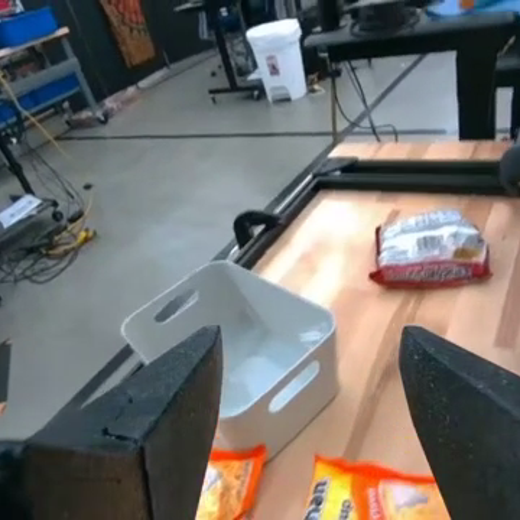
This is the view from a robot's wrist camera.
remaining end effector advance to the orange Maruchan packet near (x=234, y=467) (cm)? 19.9 cm.
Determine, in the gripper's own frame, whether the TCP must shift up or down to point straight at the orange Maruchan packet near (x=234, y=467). Down.
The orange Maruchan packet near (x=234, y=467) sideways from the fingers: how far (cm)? 3.9 cm to the left.
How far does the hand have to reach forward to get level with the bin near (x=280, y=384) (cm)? 21.9 cm.
